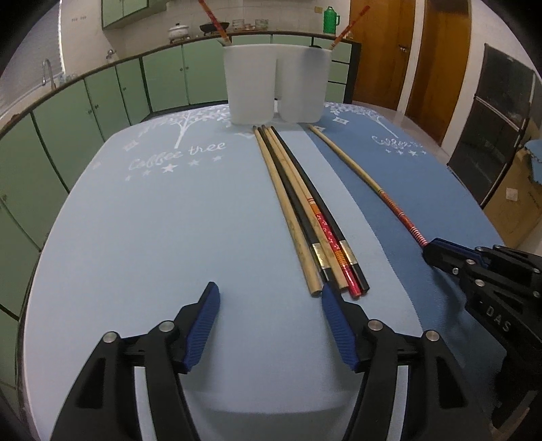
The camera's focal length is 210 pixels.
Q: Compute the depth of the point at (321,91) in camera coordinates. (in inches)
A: About 9.8 inches
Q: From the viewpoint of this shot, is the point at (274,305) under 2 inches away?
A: No
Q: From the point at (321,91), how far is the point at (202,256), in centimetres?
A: About 27.6 centimetres
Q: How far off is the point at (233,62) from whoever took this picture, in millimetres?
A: About 197 millimetres
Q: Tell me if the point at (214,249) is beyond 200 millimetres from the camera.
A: No
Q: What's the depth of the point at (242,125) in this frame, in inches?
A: About 10.7 inches
